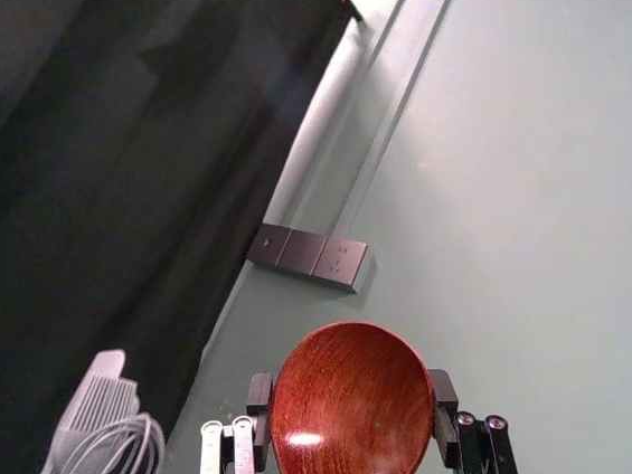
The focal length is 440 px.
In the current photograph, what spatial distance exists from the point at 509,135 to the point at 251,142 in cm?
53.7

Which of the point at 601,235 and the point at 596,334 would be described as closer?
the point at 596,334

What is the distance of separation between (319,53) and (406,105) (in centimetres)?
29.6

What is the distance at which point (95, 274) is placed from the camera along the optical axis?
782 mm

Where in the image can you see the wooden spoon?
(354,403)

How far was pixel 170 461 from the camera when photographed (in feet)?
2.719

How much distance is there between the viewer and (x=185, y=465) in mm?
812

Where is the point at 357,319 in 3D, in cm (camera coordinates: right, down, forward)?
(7.5, 14.8, 79.8)

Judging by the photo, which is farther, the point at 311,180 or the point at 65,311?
the point at 311,180

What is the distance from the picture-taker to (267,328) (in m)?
0.872

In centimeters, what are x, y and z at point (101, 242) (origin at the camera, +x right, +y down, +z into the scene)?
(-38.2, 0.9, 78.4)

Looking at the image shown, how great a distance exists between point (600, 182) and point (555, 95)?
0.213 meters

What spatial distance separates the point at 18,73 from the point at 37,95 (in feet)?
0.127

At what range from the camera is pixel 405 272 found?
2.623ft

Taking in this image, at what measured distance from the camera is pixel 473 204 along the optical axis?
0.801m

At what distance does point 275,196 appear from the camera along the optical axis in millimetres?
1028

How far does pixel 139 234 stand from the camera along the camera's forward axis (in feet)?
2.713
